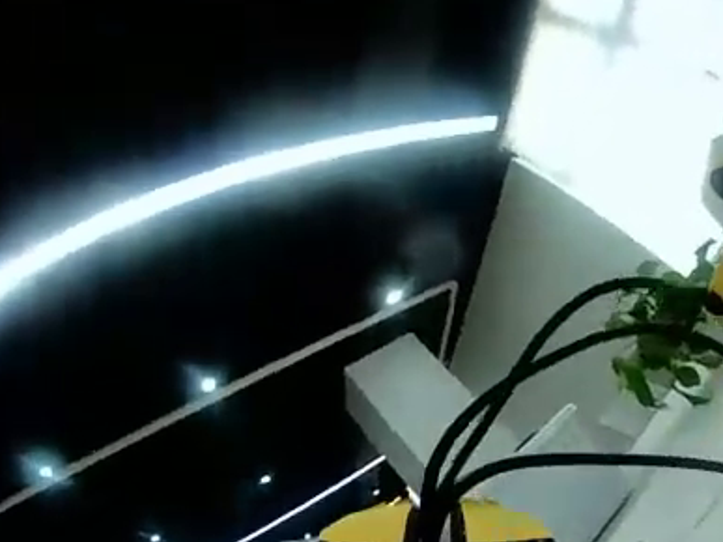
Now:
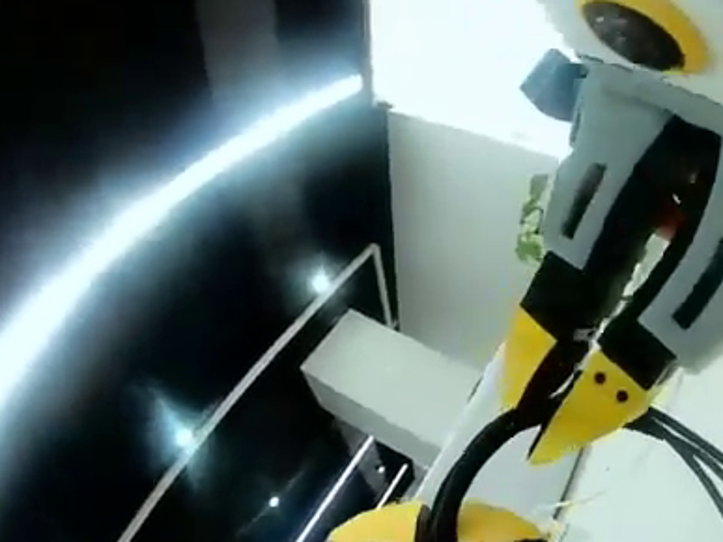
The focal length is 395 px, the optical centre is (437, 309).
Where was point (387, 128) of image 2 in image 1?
[505, 175]
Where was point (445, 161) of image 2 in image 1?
[549, 225]
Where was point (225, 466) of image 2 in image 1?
[235, 428]
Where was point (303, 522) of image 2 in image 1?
[283, 510]
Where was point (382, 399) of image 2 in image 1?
[410, 426]
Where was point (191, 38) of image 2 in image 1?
[355, 22]
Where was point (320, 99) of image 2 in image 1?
[453, 126]
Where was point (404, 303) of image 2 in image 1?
[462, 346]
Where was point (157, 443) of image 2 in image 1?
[180, 380]
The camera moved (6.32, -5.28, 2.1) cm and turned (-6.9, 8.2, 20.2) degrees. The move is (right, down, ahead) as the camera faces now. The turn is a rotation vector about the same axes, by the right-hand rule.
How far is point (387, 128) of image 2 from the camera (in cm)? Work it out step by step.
In image 1: (505, 175)
Lens distortion: too large to triangulate
Depth by eye ≈ 311.7 cm
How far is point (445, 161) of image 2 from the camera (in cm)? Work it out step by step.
In image 1: (549, 225)
Lens distortion: too large to triangulate
Depth by eye ≈ 296.7 cm
